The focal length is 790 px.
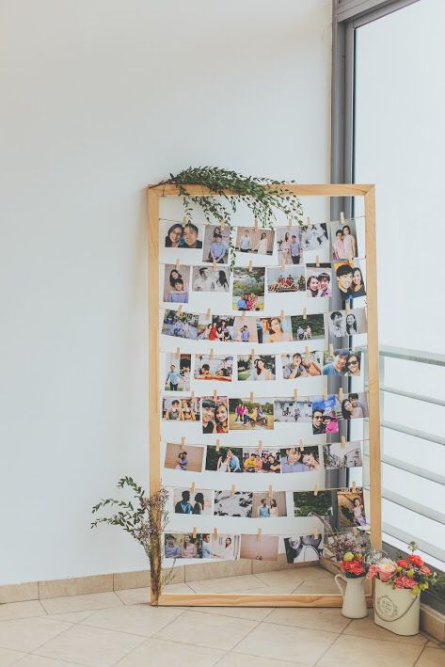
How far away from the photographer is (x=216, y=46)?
323 centimetres

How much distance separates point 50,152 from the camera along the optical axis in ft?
10.00

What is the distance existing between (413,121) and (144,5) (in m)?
1.16

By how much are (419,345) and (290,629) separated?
1.16 metres

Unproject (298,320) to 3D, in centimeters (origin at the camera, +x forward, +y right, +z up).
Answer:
(318, 31, 5)

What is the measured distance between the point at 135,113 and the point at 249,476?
156cm

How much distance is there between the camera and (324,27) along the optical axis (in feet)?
11.1

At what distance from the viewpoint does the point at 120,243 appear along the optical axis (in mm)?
3184

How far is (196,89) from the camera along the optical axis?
3223 mm

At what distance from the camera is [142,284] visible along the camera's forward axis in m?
3.23

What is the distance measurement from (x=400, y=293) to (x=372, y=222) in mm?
304

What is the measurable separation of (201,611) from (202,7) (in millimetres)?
2408

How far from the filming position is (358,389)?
11.4ft

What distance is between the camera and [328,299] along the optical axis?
3.48 m

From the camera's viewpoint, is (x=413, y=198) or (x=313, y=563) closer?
(x=413, y=198)

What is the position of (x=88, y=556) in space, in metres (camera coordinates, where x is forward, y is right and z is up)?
(3.21, -0.55, -0.91)

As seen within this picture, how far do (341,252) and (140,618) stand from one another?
162 centimetres

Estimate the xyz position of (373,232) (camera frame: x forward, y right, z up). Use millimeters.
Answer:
(3084, 590, 395)

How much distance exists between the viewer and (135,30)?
312 centimetres
